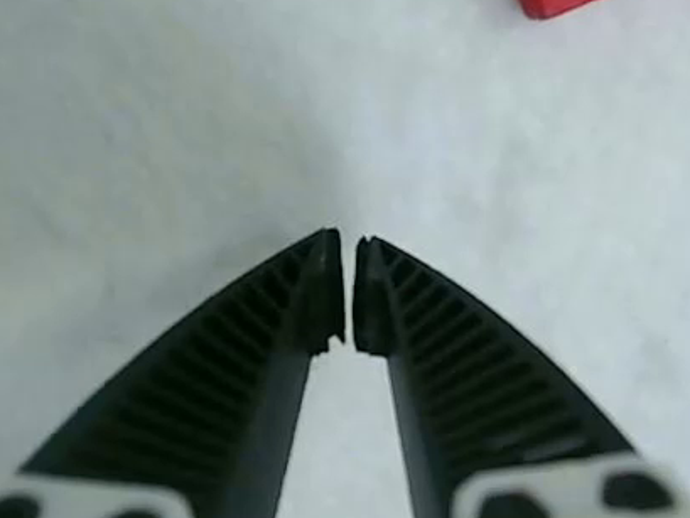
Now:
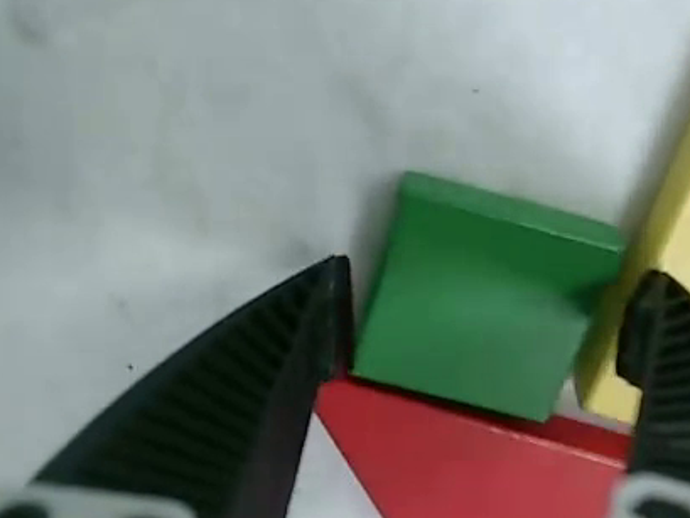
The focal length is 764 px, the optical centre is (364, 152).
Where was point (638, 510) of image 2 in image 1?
on the gripper
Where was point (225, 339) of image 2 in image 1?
on the gripper
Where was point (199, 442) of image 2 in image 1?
on the gripper
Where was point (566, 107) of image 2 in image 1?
out of view
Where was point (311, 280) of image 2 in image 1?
on the gripper
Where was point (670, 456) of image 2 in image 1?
on the gripper
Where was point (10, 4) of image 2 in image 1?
out of view
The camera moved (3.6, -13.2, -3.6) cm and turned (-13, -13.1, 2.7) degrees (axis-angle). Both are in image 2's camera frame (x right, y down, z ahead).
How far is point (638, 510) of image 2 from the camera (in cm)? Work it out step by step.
Match in image 1: it moves with the camera, so can't triangulate
Depth ≈ 7.3 cm
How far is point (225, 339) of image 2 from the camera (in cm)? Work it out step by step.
Match in image 1: it moves with the camera, so can't triangulate
Depth ≈ 10.2 cm
